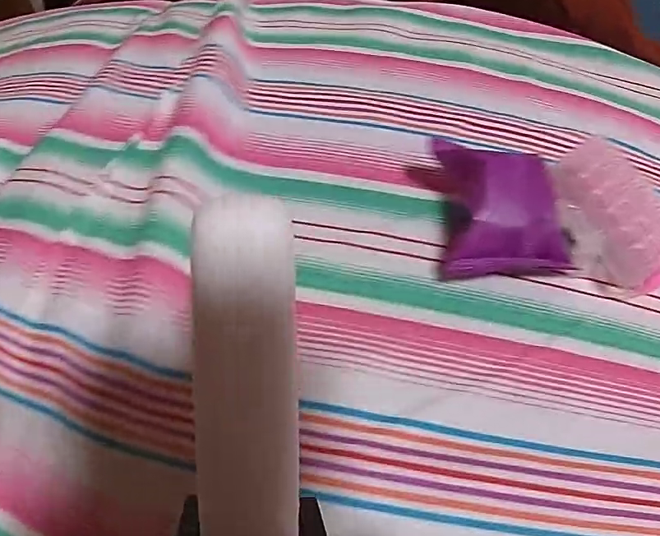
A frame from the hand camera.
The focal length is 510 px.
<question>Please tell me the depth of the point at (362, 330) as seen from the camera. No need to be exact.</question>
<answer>approximately 18cm</answer>
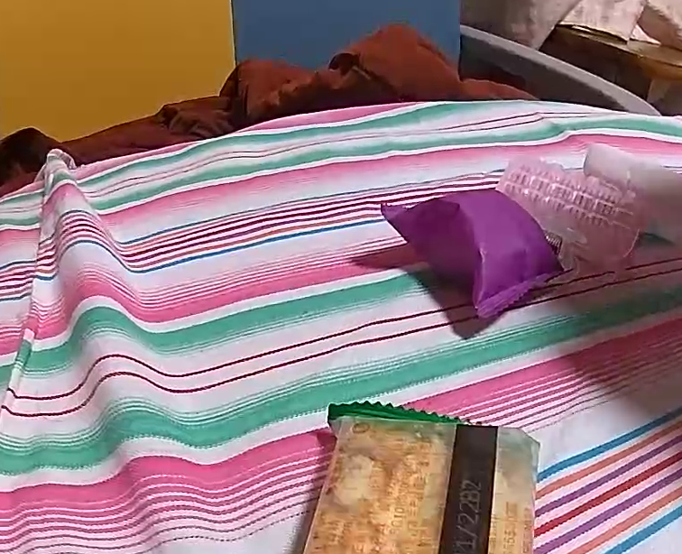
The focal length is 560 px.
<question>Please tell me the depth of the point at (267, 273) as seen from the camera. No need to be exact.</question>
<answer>approximately 22cm</answer>
